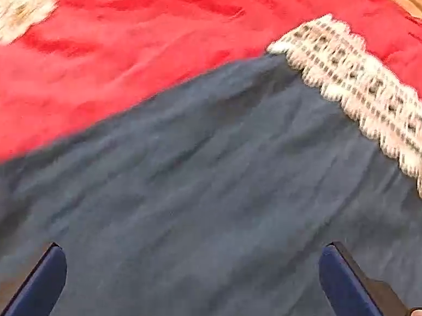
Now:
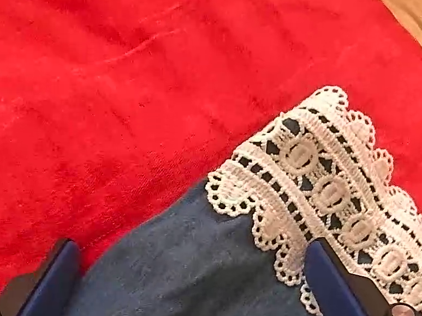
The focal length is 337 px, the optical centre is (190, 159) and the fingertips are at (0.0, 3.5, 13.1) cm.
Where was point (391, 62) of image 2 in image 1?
[374, 15]
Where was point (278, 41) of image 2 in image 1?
[305, 7]
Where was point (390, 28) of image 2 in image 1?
[379, 0]
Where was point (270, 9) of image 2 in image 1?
out of view
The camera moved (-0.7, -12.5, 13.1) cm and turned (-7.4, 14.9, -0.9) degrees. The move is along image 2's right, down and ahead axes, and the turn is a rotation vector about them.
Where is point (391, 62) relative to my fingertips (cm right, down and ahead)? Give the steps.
Match in image 1: (374, 15)
Lens distortion: too large to triangulate
Depth by eye: about 17.2 cm
Right of the camera: about 12.2 cm
Down from the camera: about -5.9 cm
Offset = (right, down, depth) - fingertips = (12.2, -5.9, 17.2) - (0.0, 3.5, 13.1) = (12.2, -9.4, 4.1) cm
If I closed now, would that point be between the fingertips? no
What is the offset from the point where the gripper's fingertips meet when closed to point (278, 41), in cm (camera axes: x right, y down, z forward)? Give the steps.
Match in image 1: (305, 7)
Lens distortion: too large to triangulate
Depth by eye: about 16.1 cm
Right of the camera: about 4.5 cm
Down from the camera: about -6.1 cm
Offset = (right, down, depth) - fingertips = (4.5, -6.1, 16.1) - (0.0, 3.5, 13.1) = (4.5, -9.6, 3.0) cm
If I closed now, would that point be between the fingertips? no
